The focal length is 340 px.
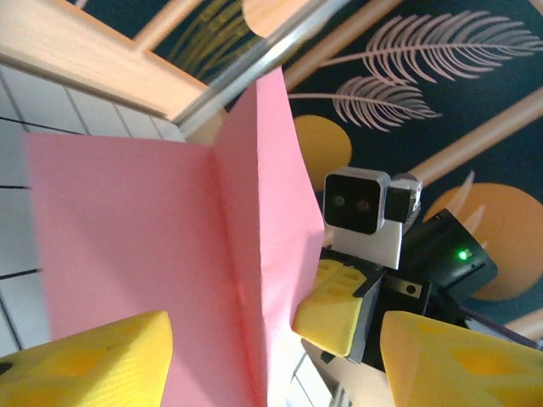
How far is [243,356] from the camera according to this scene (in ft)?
0.59

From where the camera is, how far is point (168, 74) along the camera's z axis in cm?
69.2

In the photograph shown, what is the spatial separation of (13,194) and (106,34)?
315mm

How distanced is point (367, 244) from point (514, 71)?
62.0 cm

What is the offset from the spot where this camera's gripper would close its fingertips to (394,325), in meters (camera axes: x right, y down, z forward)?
(0.030, -0.004, -0.009)

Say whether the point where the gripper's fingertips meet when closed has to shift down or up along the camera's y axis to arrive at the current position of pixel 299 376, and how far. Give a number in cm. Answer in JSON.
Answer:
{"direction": "down", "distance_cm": 28.9}

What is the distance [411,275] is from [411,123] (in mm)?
553

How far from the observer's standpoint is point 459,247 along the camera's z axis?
0.27 metres

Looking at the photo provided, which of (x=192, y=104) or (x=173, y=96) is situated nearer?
(x=173, y=96)

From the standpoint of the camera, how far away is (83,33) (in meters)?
0.51

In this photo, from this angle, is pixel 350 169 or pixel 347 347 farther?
pixel 350 169

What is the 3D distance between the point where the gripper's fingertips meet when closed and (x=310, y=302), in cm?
9.0

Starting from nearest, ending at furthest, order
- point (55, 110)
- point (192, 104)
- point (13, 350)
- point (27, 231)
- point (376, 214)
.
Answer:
1. point (376, 214)
2. point (13, 350)
3. point (27, 231)
4. point (55, 110)
5. point (192, 104)

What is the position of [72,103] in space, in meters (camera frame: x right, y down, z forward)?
(-0.311, -0.160, 0.525)

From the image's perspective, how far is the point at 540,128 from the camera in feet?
2.02

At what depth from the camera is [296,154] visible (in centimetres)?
15.2

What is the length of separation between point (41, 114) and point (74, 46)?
0.14 meters

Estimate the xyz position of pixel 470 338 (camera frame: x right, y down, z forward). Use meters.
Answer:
(0.045, 0.030, 0.074)

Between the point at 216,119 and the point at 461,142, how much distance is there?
0.55m

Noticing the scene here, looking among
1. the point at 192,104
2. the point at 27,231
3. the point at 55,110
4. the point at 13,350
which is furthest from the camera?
the point at 192,104

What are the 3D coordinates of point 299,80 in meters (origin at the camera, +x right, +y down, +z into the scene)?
(0.068, -0.294, 0.784)

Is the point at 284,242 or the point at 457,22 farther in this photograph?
the point at 457,22

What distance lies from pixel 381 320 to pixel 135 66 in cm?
61.6

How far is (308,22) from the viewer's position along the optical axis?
2.455 ft

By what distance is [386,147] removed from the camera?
0.72 metres

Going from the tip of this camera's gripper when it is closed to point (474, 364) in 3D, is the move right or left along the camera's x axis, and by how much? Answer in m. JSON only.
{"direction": "right", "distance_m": 0.043}

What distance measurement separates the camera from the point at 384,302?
0.761 ft
